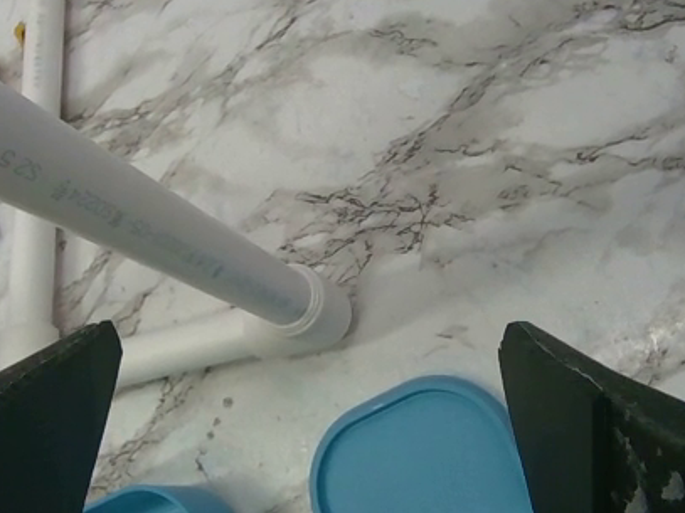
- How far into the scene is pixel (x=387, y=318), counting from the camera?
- 325 mm
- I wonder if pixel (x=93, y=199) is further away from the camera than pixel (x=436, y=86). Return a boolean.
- false
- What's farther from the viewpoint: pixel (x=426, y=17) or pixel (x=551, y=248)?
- pixel (x=426, y=17)
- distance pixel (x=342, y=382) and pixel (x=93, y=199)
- 185 mm
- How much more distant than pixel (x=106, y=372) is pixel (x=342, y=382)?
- 181 mm
